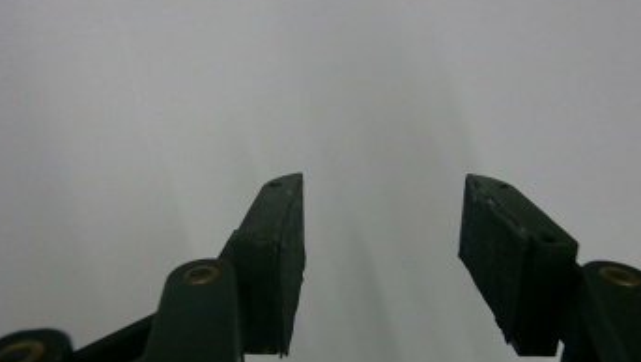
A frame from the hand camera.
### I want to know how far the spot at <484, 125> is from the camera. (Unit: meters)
0.213 m

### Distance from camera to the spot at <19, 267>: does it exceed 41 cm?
no

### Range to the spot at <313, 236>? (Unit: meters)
0.188 m

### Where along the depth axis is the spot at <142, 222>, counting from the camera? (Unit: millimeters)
179 mm

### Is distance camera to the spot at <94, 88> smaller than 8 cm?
no

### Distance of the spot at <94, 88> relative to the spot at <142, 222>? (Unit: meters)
0.064 m

